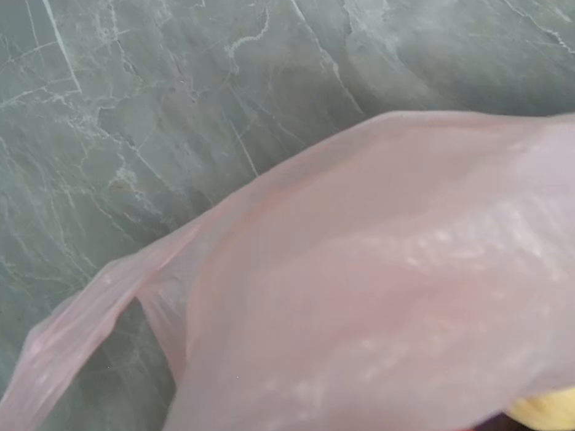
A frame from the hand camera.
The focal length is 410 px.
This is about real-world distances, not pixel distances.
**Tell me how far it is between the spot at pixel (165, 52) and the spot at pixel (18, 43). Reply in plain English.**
Close to 7.5 cm.

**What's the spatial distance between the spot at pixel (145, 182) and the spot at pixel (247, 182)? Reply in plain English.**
Roughly 4.9 cm in a straight line.

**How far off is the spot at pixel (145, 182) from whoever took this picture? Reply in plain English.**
Its depth is about 19.2 cm.

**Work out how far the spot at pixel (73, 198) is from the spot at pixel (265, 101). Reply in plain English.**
~10.7 cm

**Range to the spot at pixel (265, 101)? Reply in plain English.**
Maybe 22.0 cm.

